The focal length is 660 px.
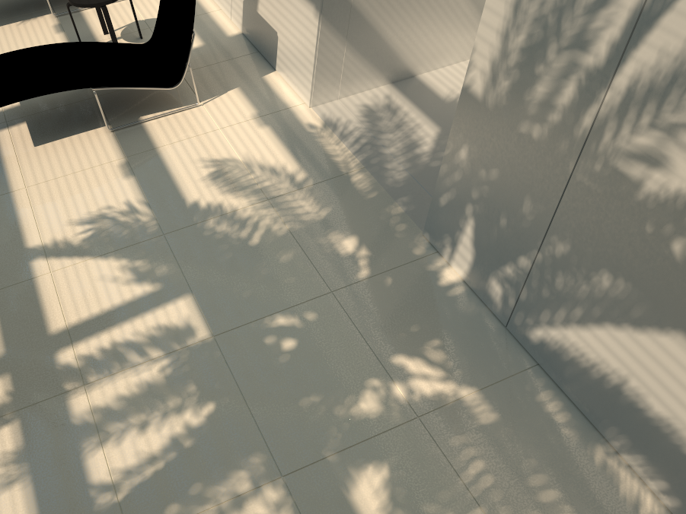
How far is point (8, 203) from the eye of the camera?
5.32 m

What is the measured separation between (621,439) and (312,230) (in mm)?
2530

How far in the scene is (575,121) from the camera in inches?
134

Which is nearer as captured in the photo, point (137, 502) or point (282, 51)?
point (137, 502)

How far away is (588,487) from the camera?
322 cm

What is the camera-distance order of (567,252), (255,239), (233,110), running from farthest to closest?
(233,110) > (255,239) > (567,252)

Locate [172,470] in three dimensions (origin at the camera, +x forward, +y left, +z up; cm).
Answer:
(342, 92, -113)

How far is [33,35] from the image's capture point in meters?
7.56

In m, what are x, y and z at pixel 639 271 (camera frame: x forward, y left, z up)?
(3.13, -1.38, -0.07)

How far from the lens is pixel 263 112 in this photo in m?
6.11

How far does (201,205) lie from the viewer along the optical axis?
203 inches

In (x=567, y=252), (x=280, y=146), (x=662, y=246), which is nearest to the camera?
(x=662, y=246)

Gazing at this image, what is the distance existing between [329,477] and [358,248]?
1.82 meters

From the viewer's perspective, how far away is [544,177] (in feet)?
11.9

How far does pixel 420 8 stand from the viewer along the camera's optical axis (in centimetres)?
606

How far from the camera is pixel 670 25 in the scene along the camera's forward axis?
2.90 metres

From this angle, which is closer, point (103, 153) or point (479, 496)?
point (479, 496)

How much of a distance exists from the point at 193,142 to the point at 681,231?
406 centimetres

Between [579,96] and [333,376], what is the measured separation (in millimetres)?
1934

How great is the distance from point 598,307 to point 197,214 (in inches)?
117

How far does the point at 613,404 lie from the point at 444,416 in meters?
0.87

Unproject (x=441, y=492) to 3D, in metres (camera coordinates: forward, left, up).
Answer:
(3.24, -0.51, -1.19)
